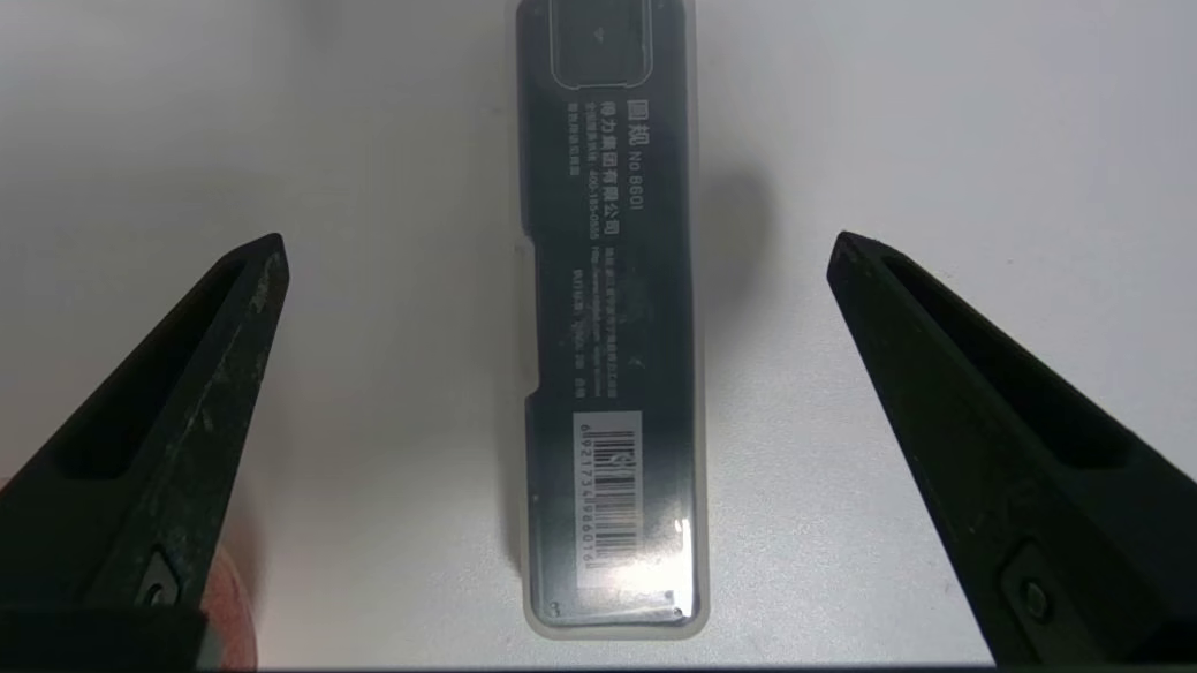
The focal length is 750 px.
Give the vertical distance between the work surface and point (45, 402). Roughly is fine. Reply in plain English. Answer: Relative to the work surface, the height of point (45, 402) is 0 inches.
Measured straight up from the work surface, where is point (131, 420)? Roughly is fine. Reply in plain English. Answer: Point (131, 420) is 3 inches above the work surface.
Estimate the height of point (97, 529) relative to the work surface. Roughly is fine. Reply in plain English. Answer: Measured up from the work surface, point (97, 529) is at 4 inches.
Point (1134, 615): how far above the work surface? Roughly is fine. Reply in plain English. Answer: Measured up from the work surface, point (1134, 615) is at 4 inches.
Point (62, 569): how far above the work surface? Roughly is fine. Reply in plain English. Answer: Measured up from the work surface, point (62, 569) is at 4 inches.
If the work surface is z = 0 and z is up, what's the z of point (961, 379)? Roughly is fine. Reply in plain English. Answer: Relative to the work surface, the height of point (961, 379) is 3 inches.
